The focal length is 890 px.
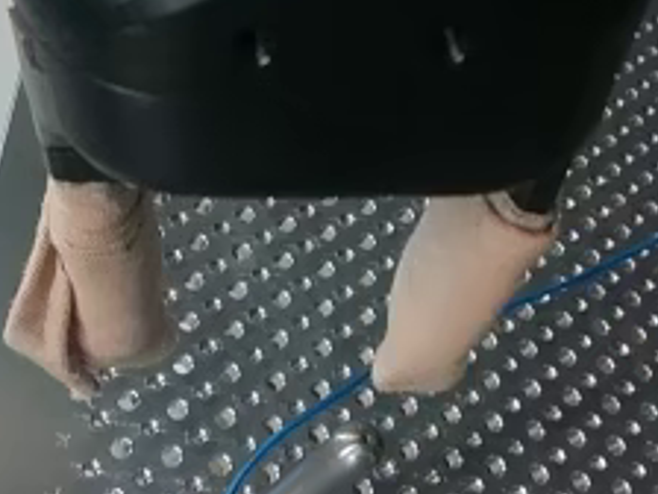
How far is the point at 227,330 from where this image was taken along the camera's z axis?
0.380m

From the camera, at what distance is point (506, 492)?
387 millimetres

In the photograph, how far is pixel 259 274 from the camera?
1.310 feet

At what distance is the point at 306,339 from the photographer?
1.278 ft

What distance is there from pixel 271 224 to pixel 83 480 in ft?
0.480

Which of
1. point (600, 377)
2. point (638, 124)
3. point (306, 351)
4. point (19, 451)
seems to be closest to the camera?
point (19, 451)

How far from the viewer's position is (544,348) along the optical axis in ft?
1.415

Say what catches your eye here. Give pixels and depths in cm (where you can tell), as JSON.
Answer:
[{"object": "short metal post", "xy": [301, 486], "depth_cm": 22.4}, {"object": "blue cable", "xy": [539, 292]}]

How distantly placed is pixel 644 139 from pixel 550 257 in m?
0.115

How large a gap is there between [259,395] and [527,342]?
137 millimetres

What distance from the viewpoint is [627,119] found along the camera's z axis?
532mm

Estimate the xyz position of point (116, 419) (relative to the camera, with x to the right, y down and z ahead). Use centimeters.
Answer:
(-8.4, 6.8, 34.3)

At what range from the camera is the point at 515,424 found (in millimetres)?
404

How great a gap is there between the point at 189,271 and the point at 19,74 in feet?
0.413

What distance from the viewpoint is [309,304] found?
0.399m

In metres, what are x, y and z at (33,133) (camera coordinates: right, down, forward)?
(-0.133, -0.051, 0.394)

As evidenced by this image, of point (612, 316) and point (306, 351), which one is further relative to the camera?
point (612, 316)
